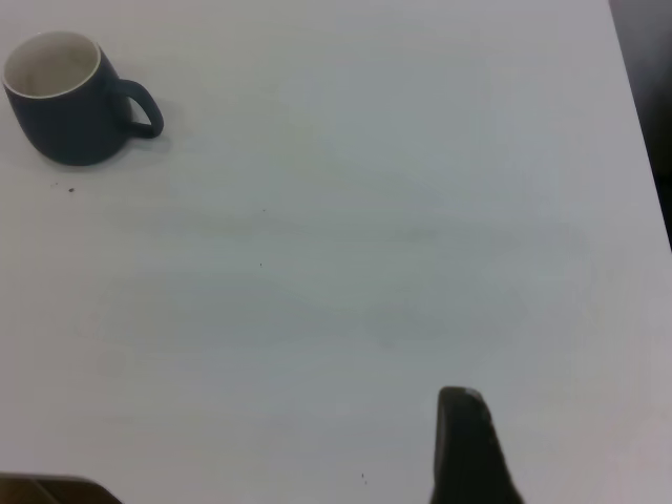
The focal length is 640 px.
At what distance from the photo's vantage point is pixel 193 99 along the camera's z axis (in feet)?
2.065

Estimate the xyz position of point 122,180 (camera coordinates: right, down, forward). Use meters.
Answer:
(-0.188, -0.070, 0.581)

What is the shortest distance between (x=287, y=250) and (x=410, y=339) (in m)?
0.128

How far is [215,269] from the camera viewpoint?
0.533 metres

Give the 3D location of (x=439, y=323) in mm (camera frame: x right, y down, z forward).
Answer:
(86, 53, 504)

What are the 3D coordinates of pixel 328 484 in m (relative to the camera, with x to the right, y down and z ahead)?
(-0.001, 0.158, 0.445)

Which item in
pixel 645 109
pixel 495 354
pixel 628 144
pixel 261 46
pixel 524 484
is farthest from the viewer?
pixel 645 109

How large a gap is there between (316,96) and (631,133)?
29.8cm

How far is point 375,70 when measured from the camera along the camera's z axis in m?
0.646

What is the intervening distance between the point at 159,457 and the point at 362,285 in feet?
0.660

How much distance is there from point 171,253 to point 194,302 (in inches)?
2.08

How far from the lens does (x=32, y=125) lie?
1.806 feet

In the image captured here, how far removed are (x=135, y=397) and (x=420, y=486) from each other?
0.216 m

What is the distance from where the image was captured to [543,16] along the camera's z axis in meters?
0.682

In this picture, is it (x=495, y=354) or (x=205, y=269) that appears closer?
(x=495, y=354)

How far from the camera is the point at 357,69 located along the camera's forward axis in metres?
0.647

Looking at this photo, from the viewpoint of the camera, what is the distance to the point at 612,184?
57.0 centimetres

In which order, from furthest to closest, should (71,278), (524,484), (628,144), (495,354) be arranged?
(628,144), (71,278), (495,354), (524,484)

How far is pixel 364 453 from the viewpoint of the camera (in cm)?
45.5

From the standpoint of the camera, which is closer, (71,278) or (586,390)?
(586,390)

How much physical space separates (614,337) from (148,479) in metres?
0.361

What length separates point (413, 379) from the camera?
48.1 centimetres

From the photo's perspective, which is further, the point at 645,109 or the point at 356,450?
the point at 645,109
